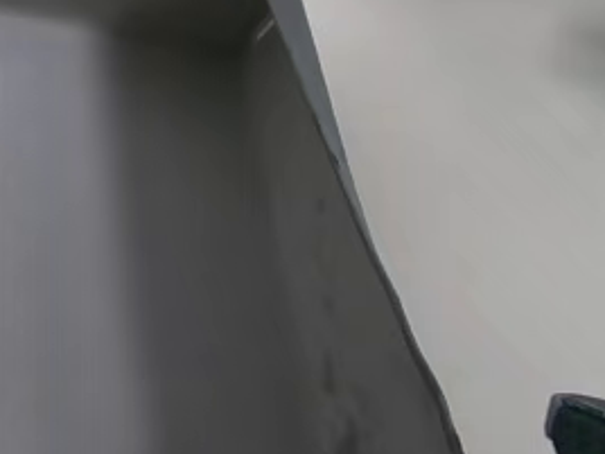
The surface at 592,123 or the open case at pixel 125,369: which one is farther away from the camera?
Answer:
surface at 592,123
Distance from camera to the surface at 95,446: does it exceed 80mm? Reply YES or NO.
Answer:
YES
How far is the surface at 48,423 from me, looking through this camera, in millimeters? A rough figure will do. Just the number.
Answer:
127
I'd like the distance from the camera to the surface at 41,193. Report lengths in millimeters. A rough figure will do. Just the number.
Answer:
152
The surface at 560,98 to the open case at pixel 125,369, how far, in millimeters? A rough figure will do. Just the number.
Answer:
133
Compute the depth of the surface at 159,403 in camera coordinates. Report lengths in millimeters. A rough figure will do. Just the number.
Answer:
136
